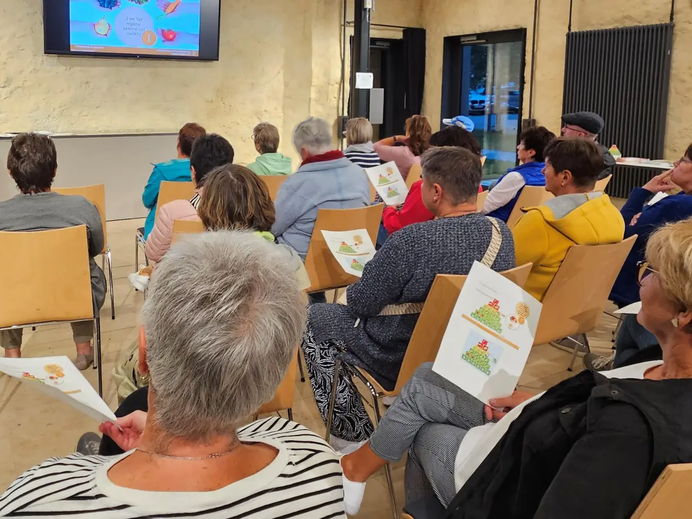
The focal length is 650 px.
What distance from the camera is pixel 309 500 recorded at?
977 mm

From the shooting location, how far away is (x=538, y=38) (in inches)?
315

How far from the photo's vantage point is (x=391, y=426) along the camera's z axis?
1801 millimetres

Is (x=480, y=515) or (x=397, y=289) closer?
(x=480, y=515)

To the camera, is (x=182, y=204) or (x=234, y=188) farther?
(x=182, y=204)

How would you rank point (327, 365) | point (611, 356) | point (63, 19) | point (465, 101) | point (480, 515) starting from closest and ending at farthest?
point (480, 515), point (327, 365), point (611, 356), point (63, 19), point (465, 101)

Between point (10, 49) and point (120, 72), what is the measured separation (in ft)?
3.90

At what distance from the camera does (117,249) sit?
5.71 meters

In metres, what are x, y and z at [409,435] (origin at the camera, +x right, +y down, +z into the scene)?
(0.17, 0.48, 1.79)

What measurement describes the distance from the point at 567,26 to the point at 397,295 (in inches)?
263

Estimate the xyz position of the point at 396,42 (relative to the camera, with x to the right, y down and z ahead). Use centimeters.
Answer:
(75, -326, 977)

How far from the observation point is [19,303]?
2.57m

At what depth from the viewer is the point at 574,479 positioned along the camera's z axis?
111 cm

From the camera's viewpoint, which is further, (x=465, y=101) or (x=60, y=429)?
(x=465, y=101)

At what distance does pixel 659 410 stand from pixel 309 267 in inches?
89.1

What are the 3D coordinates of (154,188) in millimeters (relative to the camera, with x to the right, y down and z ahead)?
(-1284, -473, 4262)

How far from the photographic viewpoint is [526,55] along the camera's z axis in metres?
8.21

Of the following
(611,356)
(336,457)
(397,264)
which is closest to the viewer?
(336,457)

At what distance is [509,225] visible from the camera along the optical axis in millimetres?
3998

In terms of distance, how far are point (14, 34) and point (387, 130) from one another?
214 inches

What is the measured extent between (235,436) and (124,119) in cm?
722

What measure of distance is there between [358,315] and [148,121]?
6301mm

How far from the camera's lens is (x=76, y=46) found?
7003 millimetres
